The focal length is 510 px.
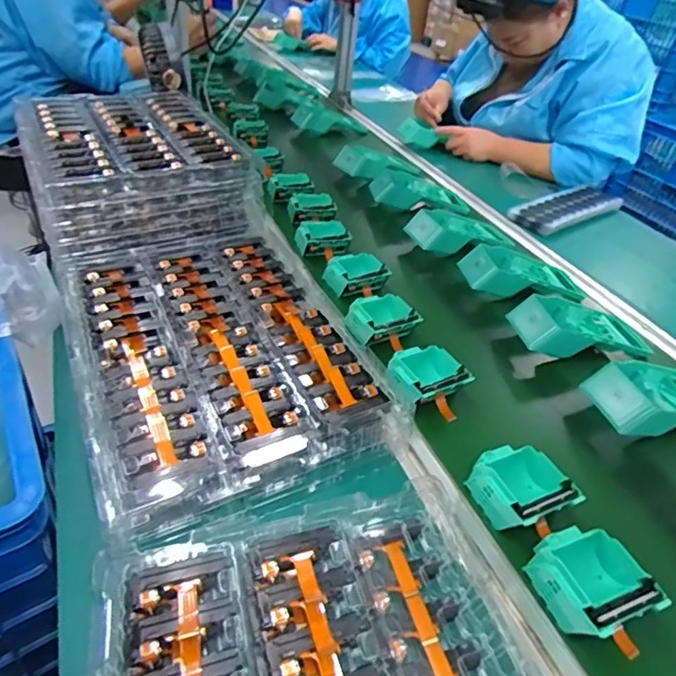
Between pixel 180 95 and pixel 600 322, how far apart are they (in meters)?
0.773

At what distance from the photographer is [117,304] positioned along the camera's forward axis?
56.2 cm

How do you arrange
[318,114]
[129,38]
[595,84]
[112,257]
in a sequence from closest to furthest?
[112,257]
[595,84]
[318,114]
[129,38]

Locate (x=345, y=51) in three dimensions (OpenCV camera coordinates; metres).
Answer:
(0.021, -0.808, 1.430)

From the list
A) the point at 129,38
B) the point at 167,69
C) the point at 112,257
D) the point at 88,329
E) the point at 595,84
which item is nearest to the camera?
the point at 88,329

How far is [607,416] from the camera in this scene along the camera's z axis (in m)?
0.563

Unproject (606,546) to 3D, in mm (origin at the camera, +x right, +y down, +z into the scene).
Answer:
(225, 175, 424)

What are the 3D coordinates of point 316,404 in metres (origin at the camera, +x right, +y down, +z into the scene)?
(-0.019, 0.062, 0.470)

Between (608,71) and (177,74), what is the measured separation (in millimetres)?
901

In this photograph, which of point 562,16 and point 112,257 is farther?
point 562,16

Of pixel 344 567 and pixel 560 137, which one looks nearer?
pixel 344 567

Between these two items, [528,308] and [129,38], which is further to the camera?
[129,38]

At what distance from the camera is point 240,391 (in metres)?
0.468

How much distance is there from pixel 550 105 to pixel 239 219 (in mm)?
849

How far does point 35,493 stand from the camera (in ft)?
1.285

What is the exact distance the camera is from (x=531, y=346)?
64.5cm

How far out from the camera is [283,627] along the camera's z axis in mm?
343

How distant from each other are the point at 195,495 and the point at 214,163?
453 mm

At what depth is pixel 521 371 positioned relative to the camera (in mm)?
643

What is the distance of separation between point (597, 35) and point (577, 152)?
0.860ft

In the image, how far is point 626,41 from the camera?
1134 millimetres

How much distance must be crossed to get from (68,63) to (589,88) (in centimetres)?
122.6

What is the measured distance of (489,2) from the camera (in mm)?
1059
